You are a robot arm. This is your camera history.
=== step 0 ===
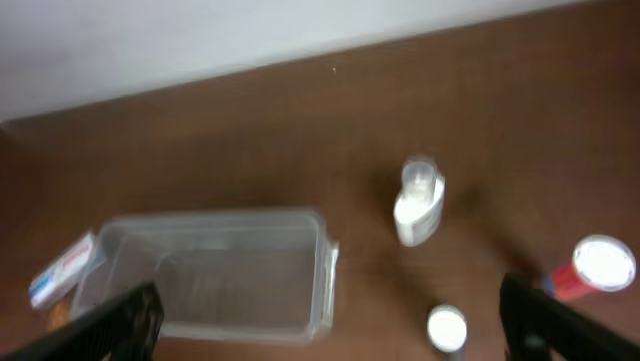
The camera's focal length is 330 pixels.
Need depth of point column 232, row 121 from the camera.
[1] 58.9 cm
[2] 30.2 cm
[1]

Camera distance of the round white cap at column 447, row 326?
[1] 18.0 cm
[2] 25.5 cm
[2]

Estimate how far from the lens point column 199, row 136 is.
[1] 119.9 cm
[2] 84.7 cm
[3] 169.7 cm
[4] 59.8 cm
[4]

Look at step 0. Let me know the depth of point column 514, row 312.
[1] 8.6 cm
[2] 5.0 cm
[1]

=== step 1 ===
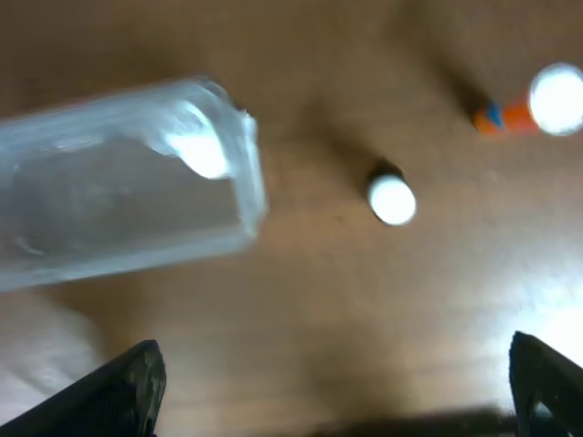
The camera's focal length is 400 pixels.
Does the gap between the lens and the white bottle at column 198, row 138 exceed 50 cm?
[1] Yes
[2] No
[2]

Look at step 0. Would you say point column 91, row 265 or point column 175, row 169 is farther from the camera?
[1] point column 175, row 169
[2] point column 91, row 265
[1]

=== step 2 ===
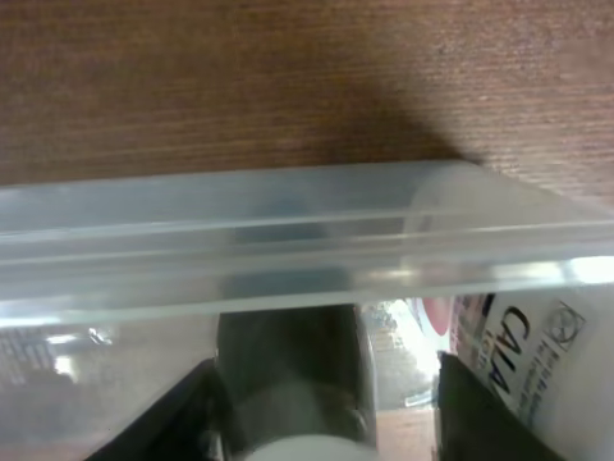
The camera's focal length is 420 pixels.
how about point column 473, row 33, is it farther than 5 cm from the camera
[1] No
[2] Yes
[2]

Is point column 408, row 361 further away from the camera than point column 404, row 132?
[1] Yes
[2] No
[1]

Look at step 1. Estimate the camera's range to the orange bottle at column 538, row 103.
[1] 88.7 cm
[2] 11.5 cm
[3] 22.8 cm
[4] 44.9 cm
[3]

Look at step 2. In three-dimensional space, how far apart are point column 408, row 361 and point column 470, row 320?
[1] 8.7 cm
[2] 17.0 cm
[1]

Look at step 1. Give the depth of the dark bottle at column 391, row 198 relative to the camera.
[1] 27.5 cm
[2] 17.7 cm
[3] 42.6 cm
[1]

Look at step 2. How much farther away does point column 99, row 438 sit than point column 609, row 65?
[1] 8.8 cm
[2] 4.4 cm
[2]

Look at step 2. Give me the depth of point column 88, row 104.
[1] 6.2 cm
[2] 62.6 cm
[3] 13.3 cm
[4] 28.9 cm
[3]

